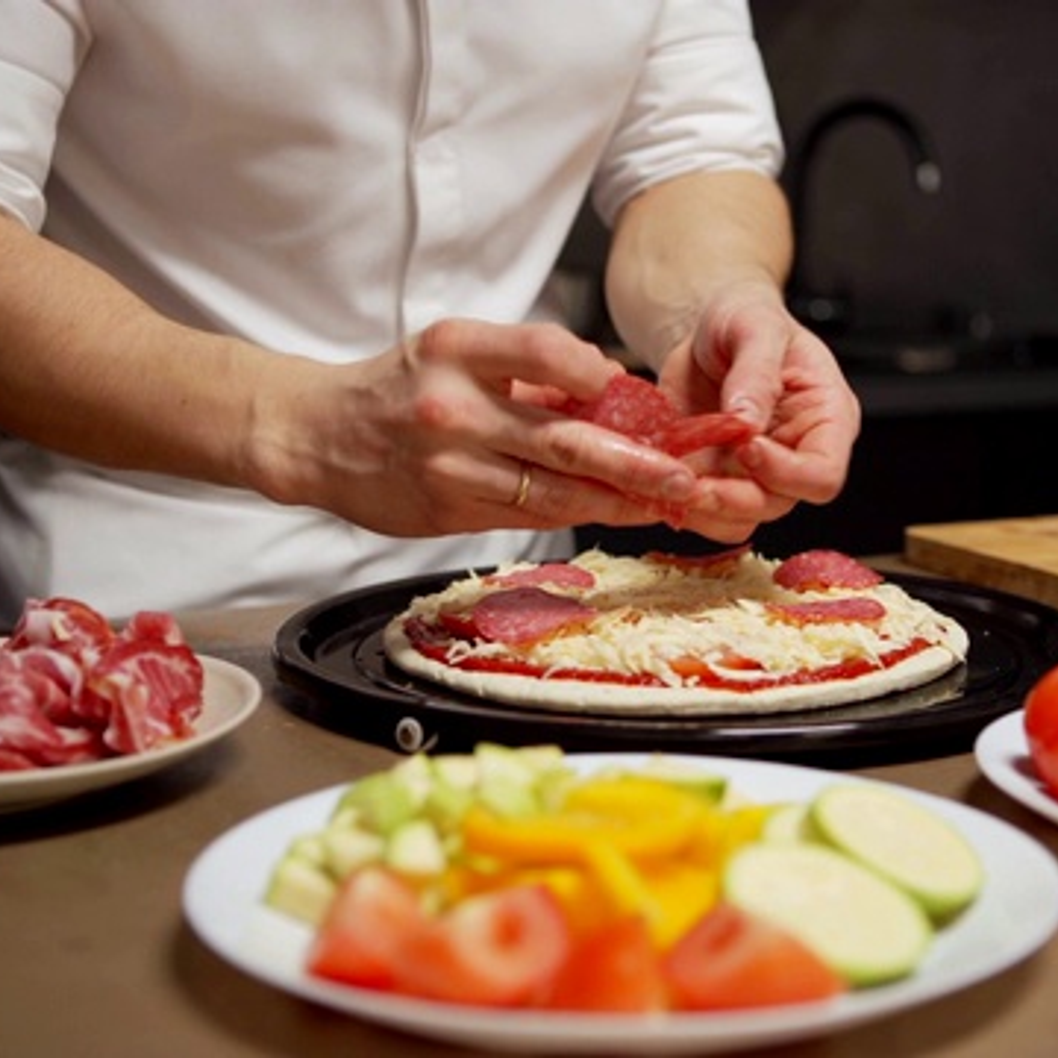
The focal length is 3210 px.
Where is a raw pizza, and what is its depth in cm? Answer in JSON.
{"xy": [677, 636], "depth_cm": 140.4}
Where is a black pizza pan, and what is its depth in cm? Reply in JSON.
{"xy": [815, 736], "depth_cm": 128.2}
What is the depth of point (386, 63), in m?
1.753
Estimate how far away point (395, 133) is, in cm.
177.6
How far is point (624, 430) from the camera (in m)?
1.415
